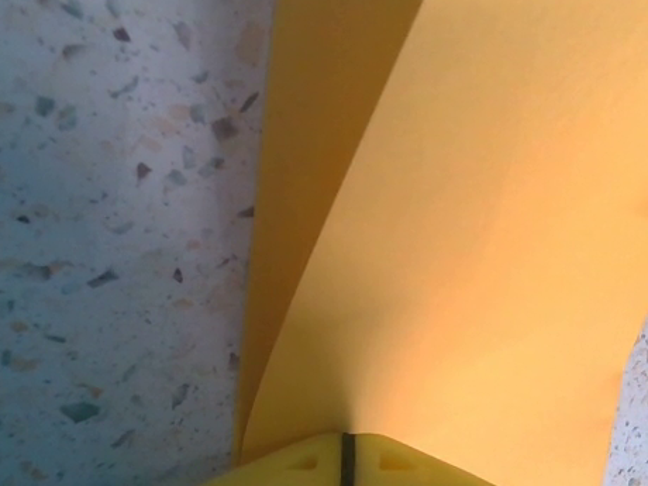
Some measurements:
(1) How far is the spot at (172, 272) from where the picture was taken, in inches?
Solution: 2.9 in
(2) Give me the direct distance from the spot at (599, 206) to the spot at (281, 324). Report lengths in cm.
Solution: 6.7 cm
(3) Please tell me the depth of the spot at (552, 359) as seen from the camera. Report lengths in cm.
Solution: 11.3 cm
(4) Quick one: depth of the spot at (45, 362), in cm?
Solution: 6.7 cm
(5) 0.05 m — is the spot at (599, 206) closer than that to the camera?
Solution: no
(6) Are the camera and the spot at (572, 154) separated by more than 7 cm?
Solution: yes
